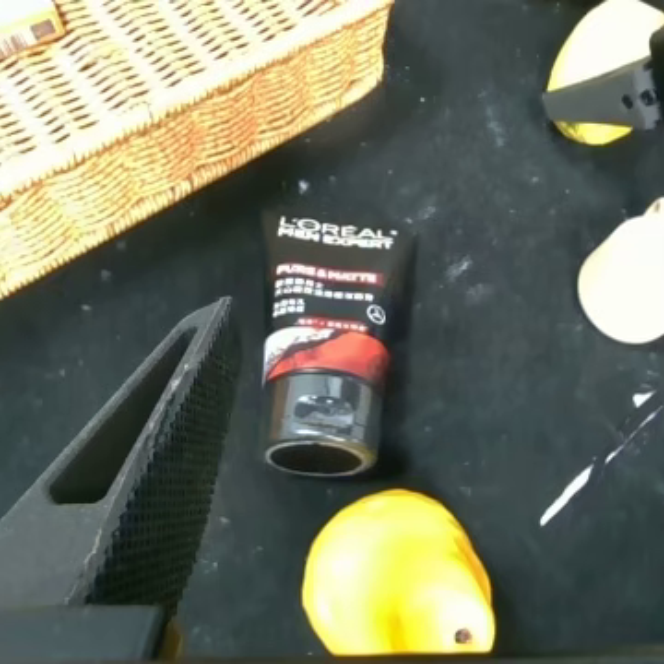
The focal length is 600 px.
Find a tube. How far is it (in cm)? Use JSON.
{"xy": [336, 260], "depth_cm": 27.5}
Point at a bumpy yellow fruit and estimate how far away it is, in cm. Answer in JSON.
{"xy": [397, 581], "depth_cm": 19.4}
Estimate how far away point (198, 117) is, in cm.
25.1
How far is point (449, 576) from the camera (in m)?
0.188
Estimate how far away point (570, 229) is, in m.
0.326
